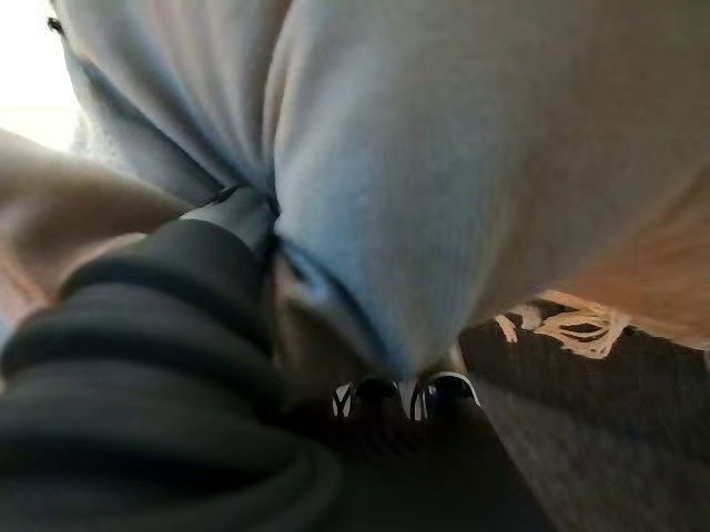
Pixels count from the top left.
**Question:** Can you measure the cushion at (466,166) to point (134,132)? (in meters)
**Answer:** Estimated: 0.091 m.

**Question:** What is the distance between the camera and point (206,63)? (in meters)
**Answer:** 0.078 m from the camera.

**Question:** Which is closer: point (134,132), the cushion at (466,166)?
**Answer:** the cushion at (466,166)

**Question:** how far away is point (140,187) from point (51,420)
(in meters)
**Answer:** About 0.065 m, straight-line.

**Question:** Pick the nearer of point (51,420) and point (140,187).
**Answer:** Pretty sure it's point (51,420).

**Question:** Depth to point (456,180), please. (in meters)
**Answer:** Estimated at 0.062 m.

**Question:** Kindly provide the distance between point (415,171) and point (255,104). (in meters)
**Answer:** About 0.039 m.

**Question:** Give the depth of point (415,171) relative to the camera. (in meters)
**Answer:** I'd say 0.062 m.

